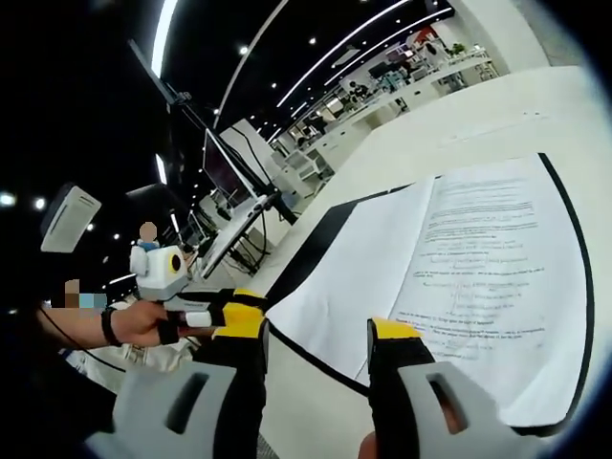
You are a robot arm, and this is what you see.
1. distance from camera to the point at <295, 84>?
It's 4.292 m away.
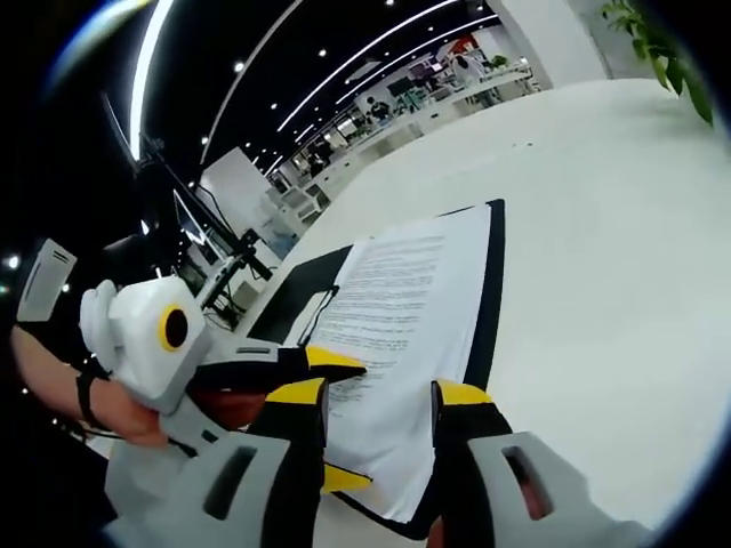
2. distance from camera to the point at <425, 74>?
It's 3.322 m away.
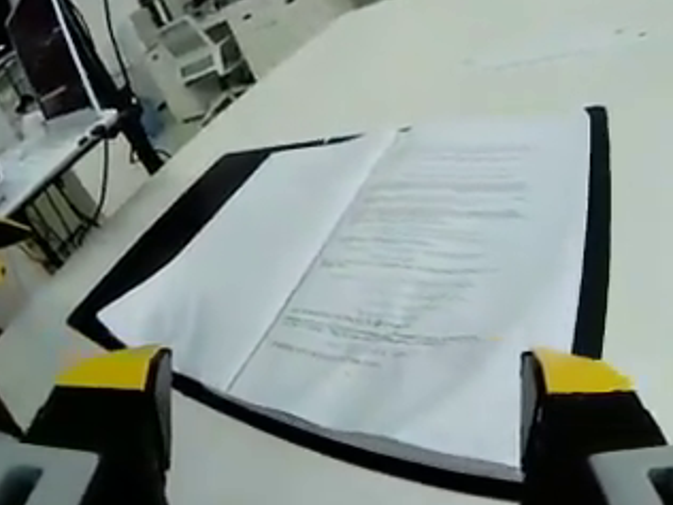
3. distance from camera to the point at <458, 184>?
It's 0.327 m away.
